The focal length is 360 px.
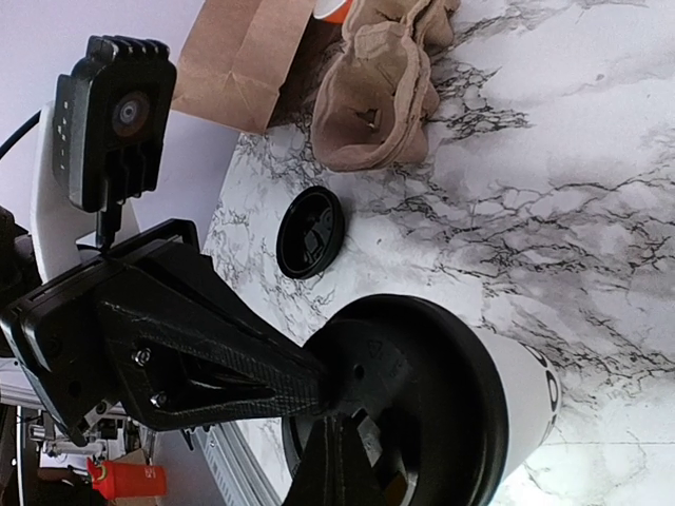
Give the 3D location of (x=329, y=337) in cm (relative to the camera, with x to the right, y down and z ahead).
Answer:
(0.0, 2.8, 11.5)

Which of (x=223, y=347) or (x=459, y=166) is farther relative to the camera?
(x=459, y=166)

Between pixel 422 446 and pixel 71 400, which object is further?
pixel 71 400

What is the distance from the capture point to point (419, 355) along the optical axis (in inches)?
3.46

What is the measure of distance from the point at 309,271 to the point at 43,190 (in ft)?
0.783

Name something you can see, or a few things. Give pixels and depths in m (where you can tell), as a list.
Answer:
- lid (422,370): 0.084 m
- cup wall (522,389)
- cardboard cup carrier (374,95): 0.288 m

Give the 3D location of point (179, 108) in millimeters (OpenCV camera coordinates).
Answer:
(-163, -155, 355)

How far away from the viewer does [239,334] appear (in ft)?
0.356

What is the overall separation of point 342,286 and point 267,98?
223mm

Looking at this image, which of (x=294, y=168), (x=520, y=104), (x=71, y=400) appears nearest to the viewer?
(x=71, y=400)

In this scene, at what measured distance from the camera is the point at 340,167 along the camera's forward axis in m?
0.257

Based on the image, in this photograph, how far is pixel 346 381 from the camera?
0.105 metres

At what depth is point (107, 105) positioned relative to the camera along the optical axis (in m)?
0.084

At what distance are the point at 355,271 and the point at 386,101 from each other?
0.144m

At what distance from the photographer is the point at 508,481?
0.155 metres

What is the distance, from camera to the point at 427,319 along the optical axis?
0.319ft

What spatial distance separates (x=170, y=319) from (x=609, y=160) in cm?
21.6

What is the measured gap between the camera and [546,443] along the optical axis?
0.146 meters
